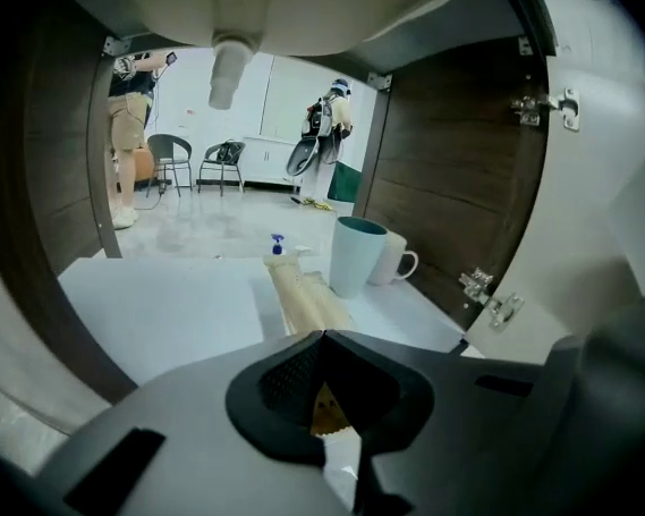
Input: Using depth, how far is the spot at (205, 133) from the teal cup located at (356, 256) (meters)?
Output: approx. 3.097 m
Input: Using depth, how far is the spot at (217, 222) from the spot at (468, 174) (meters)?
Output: approx. 1.305 m
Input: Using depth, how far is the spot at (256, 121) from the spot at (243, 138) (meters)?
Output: approx. 0.665 m
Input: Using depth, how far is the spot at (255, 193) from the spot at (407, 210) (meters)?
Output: approx. 2.232 m
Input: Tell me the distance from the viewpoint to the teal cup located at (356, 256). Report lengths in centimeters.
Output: approx. 22.3 cm
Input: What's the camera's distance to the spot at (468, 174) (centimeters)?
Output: approx. 21.6 cm
